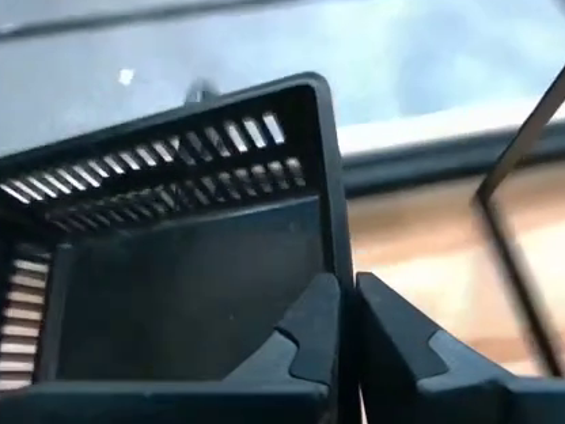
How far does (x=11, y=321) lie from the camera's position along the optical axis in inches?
6.94

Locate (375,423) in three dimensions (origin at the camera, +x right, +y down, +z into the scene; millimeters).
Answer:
(17, 38, 77)

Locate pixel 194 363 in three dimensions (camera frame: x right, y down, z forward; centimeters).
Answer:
(-3.1, 5.4, 15.7)

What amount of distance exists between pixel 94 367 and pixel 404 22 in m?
1.496

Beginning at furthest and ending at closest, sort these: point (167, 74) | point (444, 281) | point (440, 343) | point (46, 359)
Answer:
point (167, 74)
point (444, 281)
point (46, 359)
point (440, 343)

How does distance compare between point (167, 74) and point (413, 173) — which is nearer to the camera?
point (413, 173)

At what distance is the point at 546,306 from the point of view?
19.9cm

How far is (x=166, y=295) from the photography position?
17.2 cm

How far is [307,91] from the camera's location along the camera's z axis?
134 millimetres

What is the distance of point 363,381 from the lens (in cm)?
8.6

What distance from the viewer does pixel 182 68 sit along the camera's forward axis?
1.365 metres

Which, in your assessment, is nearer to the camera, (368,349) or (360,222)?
(368,349)

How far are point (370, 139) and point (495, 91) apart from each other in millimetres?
1198

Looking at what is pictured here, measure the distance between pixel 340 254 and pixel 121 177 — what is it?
0.325 feet

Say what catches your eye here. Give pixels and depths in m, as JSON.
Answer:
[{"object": "black basket", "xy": [163, 291], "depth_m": 0.173}]

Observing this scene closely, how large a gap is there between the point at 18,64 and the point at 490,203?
1568 millimetres

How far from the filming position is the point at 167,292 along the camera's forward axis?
0.172 m

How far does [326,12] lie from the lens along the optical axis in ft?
4.786
